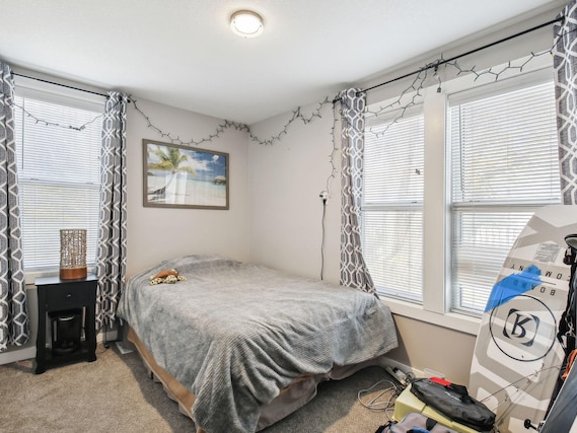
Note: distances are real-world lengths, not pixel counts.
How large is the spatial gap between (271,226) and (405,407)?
2.38 meters

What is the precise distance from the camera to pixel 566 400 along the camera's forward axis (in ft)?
3.84

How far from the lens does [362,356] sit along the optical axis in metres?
2.22

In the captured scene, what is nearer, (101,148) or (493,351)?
(493,351)

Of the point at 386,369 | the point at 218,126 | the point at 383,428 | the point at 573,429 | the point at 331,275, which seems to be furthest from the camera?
the point at 218,126

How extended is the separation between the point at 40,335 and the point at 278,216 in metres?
2.40

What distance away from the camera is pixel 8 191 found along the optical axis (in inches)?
93.2

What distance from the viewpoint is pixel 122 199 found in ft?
9.45

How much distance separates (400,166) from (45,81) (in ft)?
10.2

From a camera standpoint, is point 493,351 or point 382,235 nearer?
point 493,351

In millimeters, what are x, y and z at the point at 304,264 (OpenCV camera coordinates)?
(170, 512, 3344)

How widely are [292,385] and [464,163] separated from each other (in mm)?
1939

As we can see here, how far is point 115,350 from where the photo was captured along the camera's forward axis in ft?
9.17

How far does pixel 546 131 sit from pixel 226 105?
2.75 m

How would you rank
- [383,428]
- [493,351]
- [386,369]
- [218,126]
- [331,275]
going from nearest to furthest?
[383,428] < [493,351] < [386,369] < [331,275] < [218,126]

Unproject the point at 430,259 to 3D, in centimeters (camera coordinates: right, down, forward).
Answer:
(105, 32, 234)

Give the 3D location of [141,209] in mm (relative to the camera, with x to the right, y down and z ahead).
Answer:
(-1525, -73, 3186)

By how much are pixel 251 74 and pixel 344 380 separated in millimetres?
2569

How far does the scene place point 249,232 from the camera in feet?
13.4

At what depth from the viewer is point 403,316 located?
250 centimetres

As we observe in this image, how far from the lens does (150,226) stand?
10.6ft

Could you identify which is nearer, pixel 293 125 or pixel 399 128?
pixel 399 128

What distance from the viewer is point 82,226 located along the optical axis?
9.42ft
